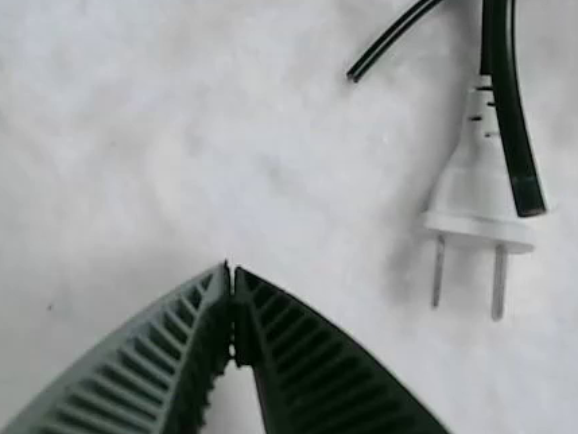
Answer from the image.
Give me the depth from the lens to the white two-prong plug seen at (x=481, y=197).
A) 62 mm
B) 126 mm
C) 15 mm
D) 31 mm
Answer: B
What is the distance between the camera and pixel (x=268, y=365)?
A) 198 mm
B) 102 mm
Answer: B
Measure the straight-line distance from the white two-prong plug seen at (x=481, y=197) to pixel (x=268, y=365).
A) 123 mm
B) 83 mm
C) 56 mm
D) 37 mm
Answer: C
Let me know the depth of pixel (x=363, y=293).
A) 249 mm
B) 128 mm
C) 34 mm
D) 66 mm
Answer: B
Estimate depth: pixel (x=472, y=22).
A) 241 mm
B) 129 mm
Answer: B
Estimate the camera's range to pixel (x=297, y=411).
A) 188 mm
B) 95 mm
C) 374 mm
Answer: B
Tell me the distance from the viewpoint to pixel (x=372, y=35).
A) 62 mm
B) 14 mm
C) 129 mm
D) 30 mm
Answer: C
